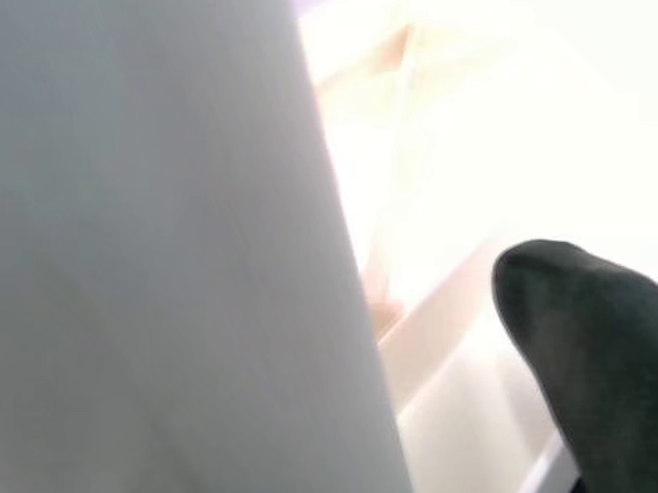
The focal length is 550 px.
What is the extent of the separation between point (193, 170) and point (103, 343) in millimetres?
20

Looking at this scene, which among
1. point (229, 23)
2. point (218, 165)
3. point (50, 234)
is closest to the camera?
point (50, 234)

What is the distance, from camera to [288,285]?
2.95 inches

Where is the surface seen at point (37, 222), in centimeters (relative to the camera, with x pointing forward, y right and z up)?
(3.9, -2.2, 0.2)

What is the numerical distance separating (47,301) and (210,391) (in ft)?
0.055

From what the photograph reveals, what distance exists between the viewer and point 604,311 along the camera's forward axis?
0.076 metres

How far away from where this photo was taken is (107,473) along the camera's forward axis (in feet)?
0.141

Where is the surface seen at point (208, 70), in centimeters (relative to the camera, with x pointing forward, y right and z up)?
(8.5, -1.9, 2.8)

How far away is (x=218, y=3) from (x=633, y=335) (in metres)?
0.091

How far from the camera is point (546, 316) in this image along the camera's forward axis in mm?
87

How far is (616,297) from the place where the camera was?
75mm

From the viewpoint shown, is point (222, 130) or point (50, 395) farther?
point (222, 130)

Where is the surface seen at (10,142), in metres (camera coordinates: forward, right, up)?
(0.039, -0.024, 0.008)

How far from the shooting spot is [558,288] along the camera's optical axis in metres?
0.083

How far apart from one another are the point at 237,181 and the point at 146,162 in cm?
2.0

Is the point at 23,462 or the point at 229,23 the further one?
the point at 229,23

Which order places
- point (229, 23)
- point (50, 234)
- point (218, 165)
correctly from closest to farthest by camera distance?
point (50, 234), point (218, 165), point (229, 23)

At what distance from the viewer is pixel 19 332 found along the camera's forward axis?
39 millimetres

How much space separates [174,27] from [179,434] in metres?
0.057

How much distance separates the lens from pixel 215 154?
0.066 metres

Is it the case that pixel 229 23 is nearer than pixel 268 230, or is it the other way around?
pixel 268 230

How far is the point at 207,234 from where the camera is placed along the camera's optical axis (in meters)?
0.053

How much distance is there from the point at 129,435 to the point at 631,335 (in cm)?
6.2
